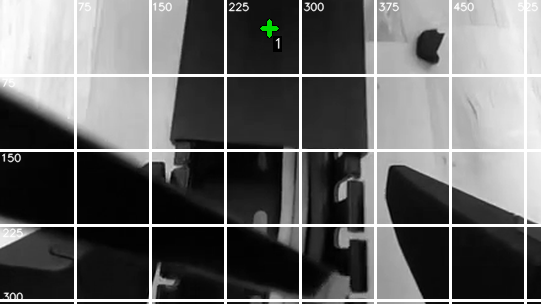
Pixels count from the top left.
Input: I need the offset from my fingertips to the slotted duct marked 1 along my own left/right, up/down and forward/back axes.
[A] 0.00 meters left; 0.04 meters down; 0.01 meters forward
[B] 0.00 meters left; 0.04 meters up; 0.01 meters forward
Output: B
